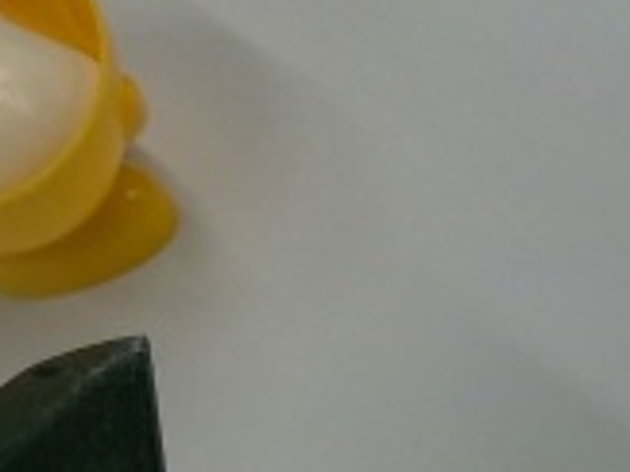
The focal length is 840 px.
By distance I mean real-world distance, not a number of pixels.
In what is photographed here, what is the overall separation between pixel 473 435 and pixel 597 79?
0.113 metres

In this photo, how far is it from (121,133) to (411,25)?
10.4 centimetres

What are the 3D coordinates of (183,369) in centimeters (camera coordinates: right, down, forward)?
(-2.9, 3.1, 20.3)

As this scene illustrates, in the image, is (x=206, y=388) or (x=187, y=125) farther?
(x=187, y=125)

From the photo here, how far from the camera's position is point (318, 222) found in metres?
0.221

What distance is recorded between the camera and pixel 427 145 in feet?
0.751

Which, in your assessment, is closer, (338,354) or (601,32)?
(338,354)

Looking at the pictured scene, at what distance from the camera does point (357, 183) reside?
226mm

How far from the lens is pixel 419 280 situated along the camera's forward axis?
0.202 m

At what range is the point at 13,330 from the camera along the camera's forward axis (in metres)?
0.221

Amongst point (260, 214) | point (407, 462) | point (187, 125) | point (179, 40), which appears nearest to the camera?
point (407, 462)

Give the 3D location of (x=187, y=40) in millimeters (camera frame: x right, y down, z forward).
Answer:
(-37, -59, 277)

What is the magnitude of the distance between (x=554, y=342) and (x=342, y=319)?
5.0 centimetres

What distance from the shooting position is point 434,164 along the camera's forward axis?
224 millimetres

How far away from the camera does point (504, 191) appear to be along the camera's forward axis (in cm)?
21.3

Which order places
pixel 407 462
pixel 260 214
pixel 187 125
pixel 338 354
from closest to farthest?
pixel 407 462 → pixel 338 354 → pixel 260 214 → pixel 187 125

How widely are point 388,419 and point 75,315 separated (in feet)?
0.276

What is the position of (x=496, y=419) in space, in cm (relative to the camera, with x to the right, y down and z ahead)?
(3.9, 3.9, 17.6)

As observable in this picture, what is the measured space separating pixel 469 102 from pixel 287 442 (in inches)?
4.26

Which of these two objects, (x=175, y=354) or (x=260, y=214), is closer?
(x=175, y=354)

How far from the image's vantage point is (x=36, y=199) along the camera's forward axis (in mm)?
176

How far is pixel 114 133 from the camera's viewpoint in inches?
7.45

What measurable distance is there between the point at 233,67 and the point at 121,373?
187 mm
